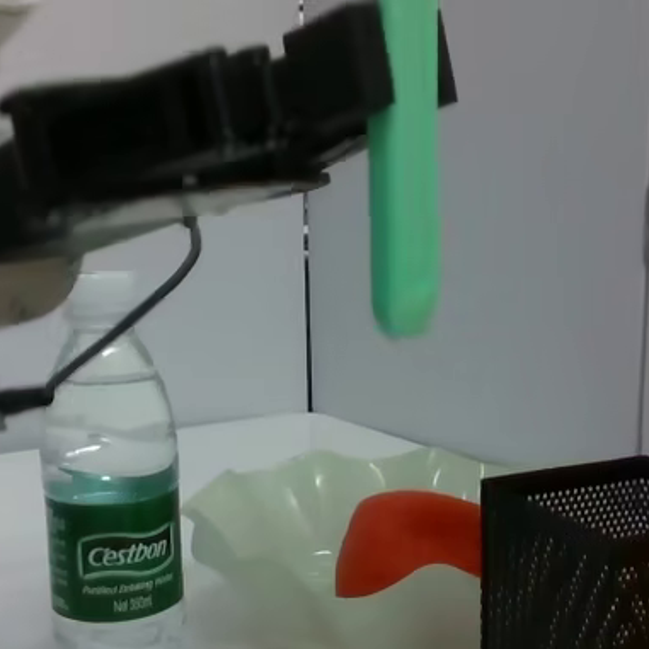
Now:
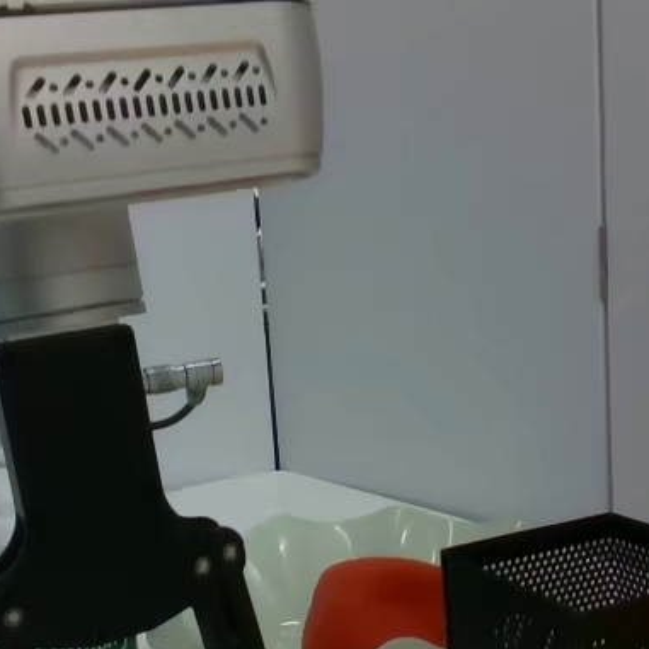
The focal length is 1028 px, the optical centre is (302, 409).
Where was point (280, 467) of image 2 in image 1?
[312, 410]
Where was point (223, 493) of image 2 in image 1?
[258, 430]
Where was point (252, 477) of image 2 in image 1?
[286, 417]
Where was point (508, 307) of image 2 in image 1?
[550, 260]
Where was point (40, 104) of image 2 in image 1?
moved
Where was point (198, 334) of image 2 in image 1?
[239, 273]
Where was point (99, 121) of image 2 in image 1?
moved
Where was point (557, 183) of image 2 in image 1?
[609, 138]
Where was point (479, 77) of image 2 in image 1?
[537, 28]
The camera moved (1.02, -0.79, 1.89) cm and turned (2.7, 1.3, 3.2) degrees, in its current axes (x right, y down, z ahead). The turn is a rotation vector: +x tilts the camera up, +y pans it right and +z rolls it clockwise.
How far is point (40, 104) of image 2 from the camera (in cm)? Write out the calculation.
In image 1: it moved, so can't triangulate
Estimated depth ≈ 24.4 cm
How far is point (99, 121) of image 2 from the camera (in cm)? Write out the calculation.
In image 1: it moved, so can't triangulate
Estimated depth ≈ 25.0 cm
